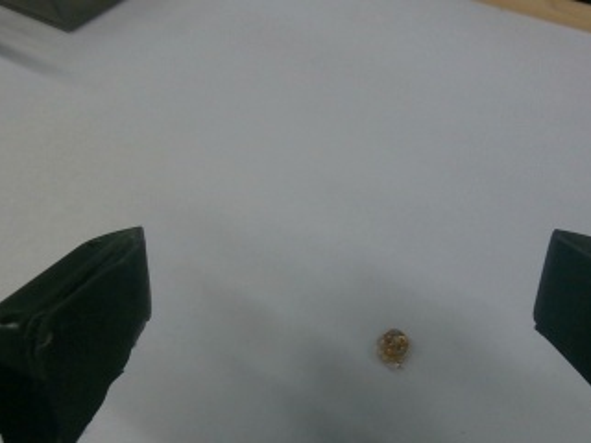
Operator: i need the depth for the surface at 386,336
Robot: 16.6 centimeters.
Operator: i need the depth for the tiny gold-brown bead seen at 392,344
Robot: 16.5 centimeters.
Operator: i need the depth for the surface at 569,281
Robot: 7.9 centimeters.
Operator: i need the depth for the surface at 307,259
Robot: 19.4 centimeters.
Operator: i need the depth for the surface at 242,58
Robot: 28.5 centimeters.
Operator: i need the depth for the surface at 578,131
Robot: 25.1 centimeters.
